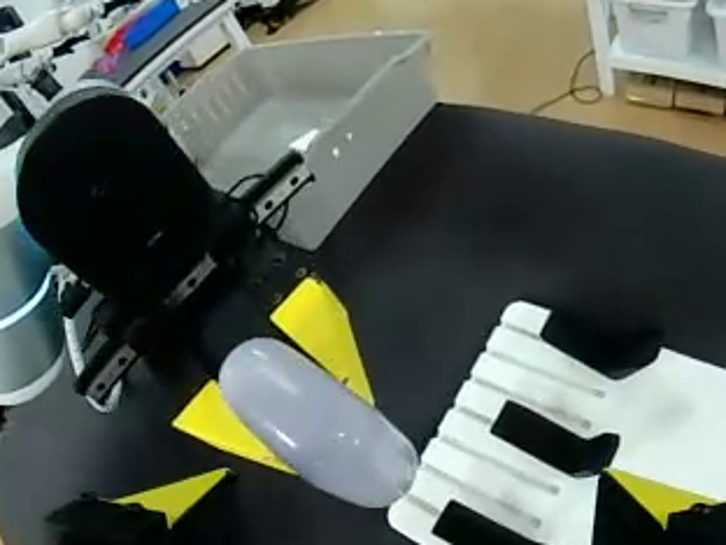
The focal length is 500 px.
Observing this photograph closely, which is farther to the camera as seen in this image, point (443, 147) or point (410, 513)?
point (443, 147)

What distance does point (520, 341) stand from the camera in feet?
0.93

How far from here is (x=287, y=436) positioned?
0.11 meters

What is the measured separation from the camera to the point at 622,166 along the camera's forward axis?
1.108ft

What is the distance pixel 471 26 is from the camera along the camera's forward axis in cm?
219.7

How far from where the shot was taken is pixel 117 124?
16.2 centimetres

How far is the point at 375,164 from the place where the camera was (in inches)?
17.77

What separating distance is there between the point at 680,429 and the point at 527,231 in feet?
0.59

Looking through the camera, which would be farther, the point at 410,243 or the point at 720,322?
the point at 410,243

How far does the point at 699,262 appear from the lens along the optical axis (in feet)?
0.86

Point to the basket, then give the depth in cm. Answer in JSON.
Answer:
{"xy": [301, 101], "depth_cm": 62.5}

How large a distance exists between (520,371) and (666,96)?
60.69 inches

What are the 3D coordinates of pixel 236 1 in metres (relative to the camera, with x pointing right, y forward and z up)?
(-0.464, 1.479, 0.932)

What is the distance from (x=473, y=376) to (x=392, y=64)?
28.0 centimetres

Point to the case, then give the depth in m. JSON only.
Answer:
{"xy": [319, 425], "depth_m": 0.106}

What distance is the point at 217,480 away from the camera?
0.10 metres

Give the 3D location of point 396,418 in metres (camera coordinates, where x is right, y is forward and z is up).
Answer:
(0.020, 0.297, -0.090)

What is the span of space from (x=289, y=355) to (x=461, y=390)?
0.19 m

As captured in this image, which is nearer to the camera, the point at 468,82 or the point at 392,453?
the point at 392,453
